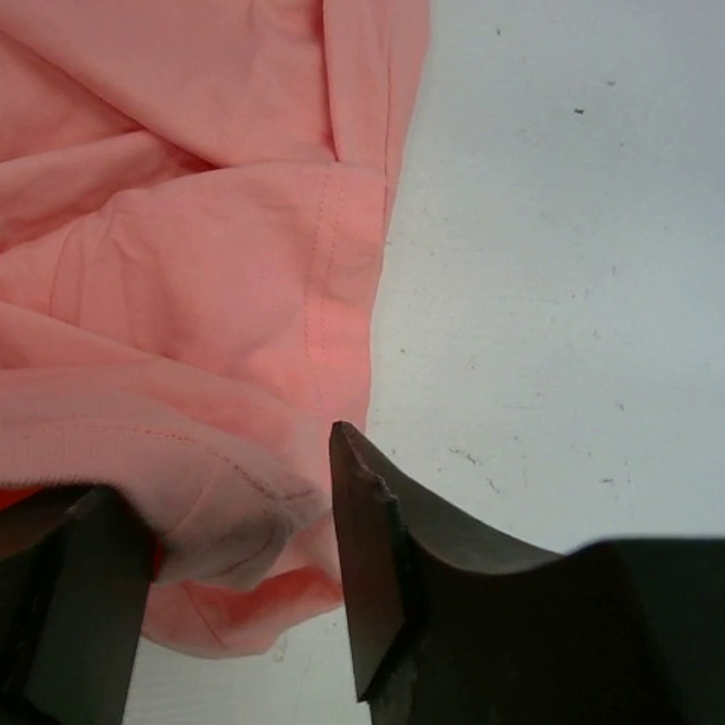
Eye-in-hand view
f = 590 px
| the cloth @ column 88, row 222 z-depth | 19.6 centimetres |
| left or right the cloth @ column 88, row 222 | Left |
